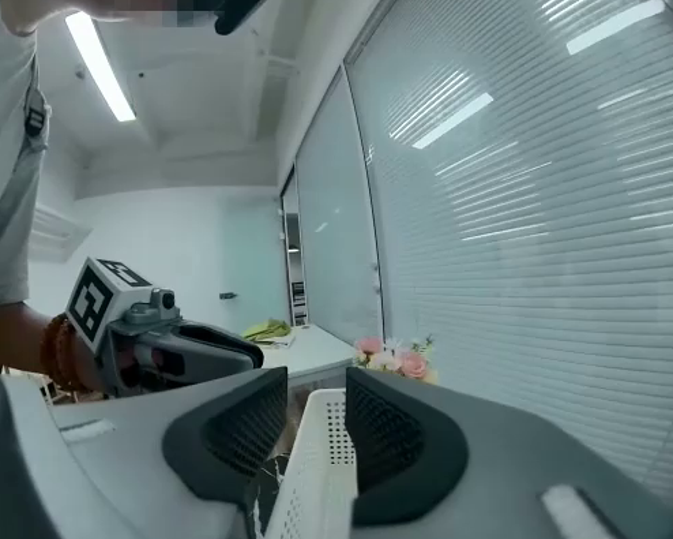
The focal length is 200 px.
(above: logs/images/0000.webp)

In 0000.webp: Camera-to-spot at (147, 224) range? About 2.03 m.
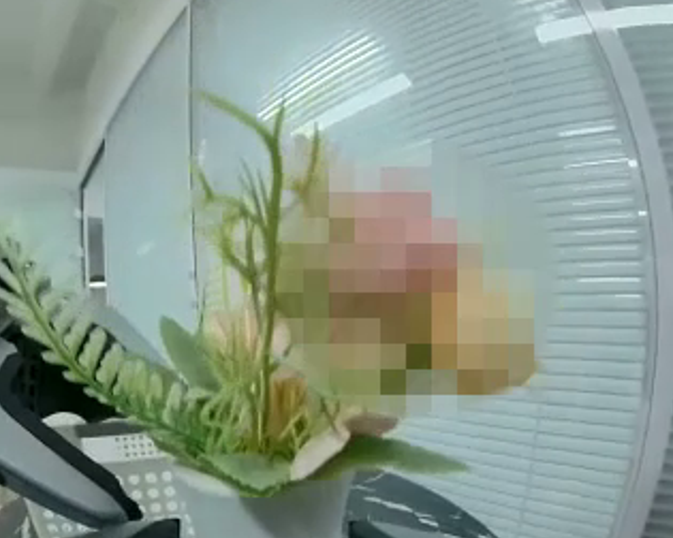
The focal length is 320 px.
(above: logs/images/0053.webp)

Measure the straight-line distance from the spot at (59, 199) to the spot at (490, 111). About 3.12 m.
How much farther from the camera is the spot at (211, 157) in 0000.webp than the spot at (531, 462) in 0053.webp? 2.01 m.
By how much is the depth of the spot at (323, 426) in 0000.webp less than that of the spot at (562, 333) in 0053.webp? 0.08 m.
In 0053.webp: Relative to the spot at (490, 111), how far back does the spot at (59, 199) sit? About 1.72 m.
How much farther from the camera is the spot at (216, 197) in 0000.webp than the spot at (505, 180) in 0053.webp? 1.91 m.
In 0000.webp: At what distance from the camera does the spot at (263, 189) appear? About 2.70 m.
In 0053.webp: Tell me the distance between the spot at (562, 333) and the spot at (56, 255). About 3.14 m.
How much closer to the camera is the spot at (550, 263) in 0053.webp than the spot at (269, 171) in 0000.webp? 2.30 m.
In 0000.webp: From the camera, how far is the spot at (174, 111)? About 1.80 m.
